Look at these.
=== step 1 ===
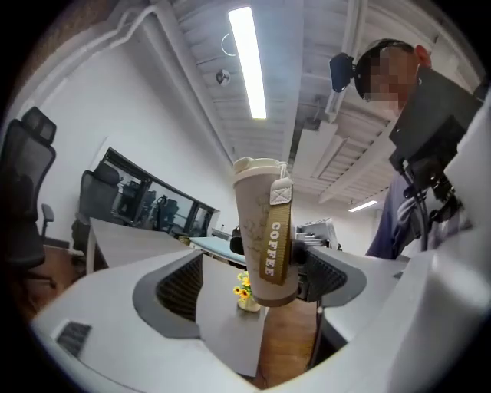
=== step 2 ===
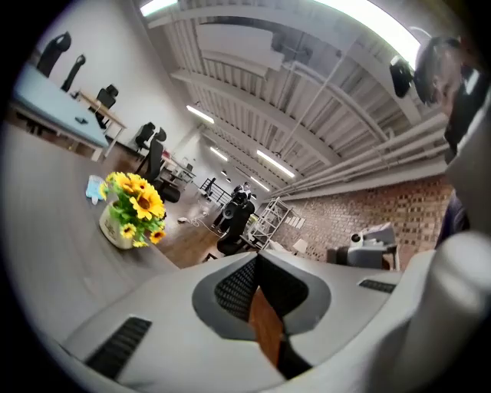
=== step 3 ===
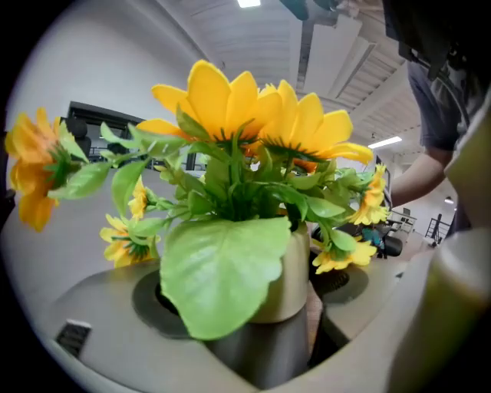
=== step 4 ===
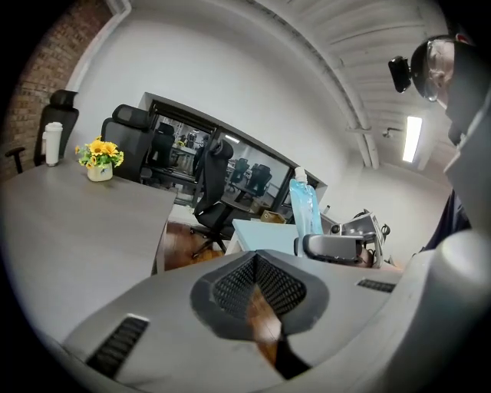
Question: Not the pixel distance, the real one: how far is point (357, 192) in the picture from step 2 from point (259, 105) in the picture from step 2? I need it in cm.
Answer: Approx. 250 centimetres.

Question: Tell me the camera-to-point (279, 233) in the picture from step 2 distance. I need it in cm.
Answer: Approx. 359 centimetres.

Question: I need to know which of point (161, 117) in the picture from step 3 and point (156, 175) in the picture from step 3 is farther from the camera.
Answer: Point (161, 117) in the picture from step 3.

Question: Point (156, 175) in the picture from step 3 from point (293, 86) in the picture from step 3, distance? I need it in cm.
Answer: Approx. 261 centimetres.

